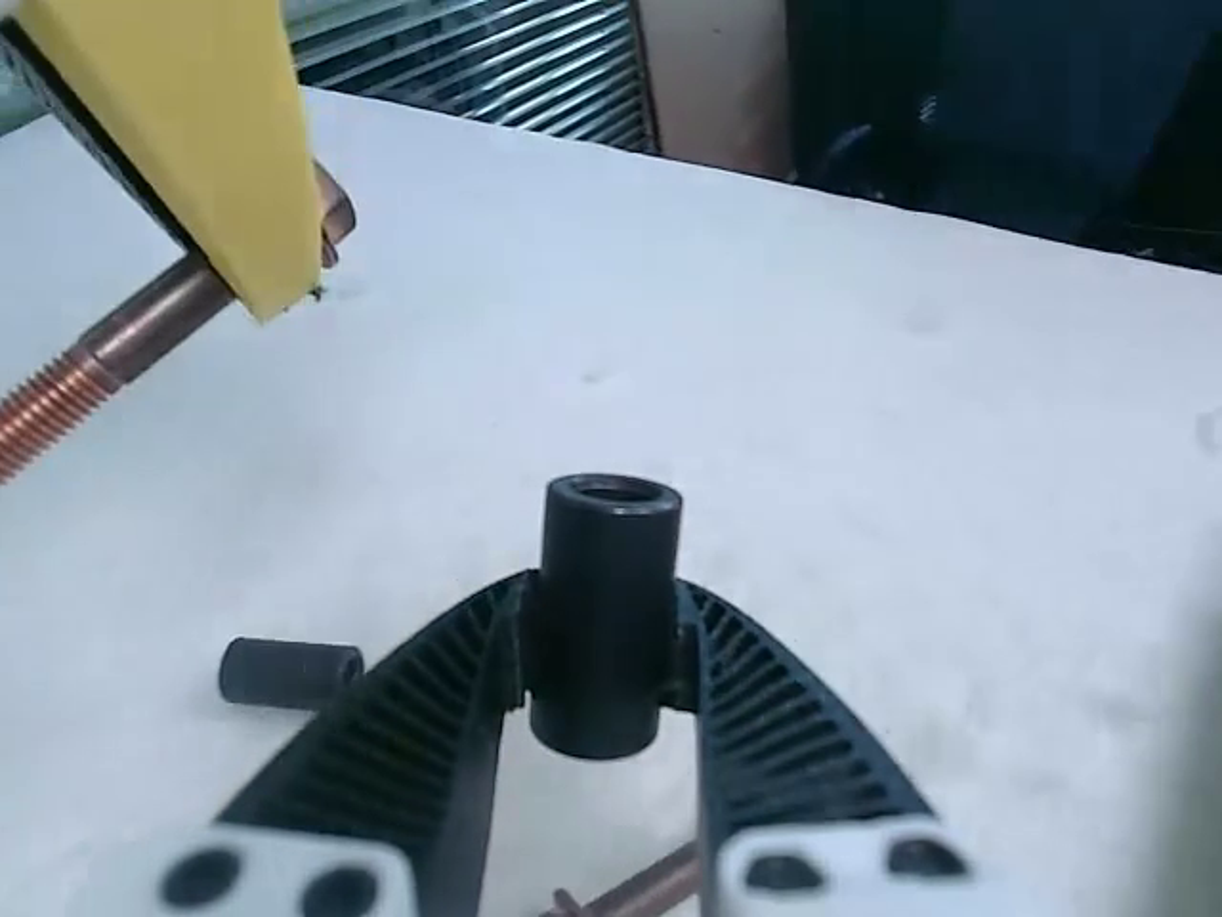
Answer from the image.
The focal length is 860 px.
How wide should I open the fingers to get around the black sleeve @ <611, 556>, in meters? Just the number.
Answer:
0.021
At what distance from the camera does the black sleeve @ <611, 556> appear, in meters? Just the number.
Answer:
0.119
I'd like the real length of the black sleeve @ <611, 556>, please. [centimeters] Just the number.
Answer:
4.2
